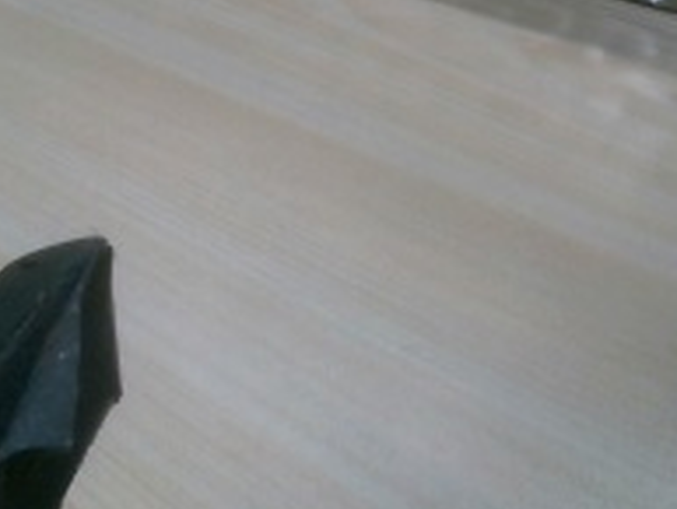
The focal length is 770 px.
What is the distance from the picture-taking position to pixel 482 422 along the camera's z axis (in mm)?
166

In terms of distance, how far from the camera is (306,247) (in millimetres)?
201

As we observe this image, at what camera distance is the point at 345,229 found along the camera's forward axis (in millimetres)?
202

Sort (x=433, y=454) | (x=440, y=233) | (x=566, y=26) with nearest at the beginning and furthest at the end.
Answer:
(x=433, y=454) < (x=440, y=233) < (x=566, y=26)

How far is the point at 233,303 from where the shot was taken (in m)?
0.193

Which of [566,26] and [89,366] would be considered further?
[566,26]

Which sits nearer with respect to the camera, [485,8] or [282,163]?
[282,163]

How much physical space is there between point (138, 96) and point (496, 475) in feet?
0.534

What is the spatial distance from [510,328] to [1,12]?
0.750 feet

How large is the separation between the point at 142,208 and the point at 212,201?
2.0 cm

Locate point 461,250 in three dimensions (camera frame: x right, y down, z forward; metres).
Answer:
(0.031, -0.001, 0.193)

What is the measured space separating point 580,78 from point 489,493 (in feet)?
0.425

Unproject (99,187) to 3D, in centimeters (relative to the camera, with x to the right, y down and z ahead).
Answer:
(-7.0, -2.0, 22.3)

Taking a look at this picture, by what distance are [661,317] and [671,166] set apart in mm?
48

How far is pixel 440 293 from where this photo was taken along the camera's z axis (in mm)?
187

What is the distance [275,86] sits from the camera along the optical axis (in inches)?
9.49

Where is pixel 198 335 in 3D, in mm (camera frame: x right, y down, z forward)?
(-34, 20, 188)

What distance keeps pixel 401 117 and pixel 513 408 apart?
96mm

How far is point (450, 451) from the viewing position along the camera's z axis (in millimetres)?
163

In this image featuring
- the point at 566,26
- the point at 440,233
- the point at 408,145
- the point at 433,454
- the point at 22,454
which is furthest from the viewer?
the point at 566,26

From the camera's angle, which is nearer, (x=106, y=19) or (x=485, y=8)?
(x=485, y=8)

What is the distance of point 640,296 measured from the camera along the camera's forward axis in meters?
0.180

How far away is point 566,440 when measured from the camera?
0.161m
